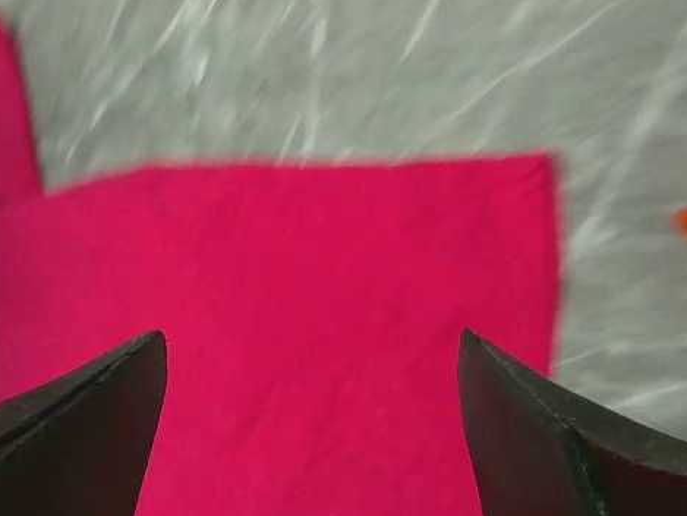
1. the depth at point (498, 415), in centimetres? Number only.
11.1
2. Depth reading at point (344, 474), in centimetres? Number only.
34.6
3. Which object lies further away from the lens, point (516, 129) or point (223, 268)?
point (223, 268)
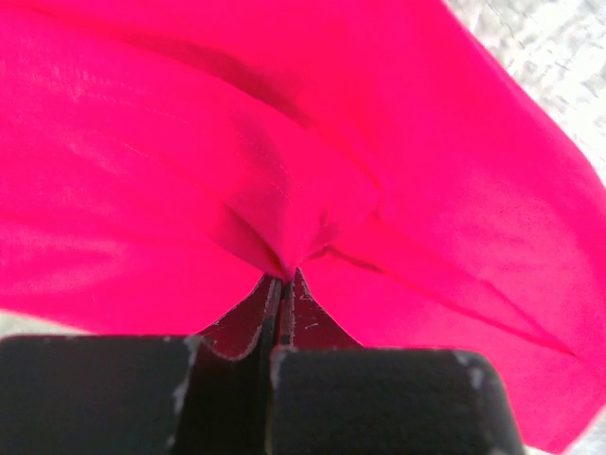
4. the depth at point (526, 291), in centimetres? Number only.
28.1
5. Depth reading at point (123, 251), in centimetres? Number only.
19.1
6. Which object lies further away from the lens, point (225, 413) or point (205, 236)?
point (205, 236)
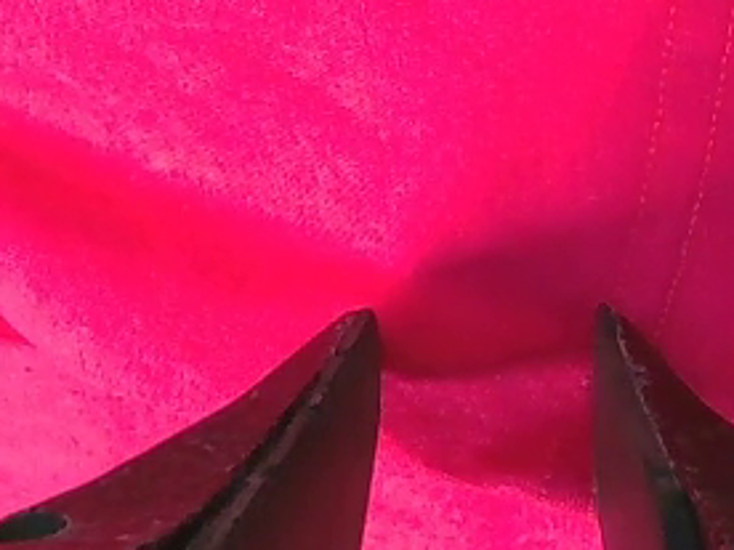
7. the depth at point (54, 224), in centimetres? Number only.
16.1
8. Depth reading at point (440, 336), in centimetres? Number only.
14.9
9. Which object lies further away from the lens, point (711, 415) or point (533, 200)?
point (533, 200)
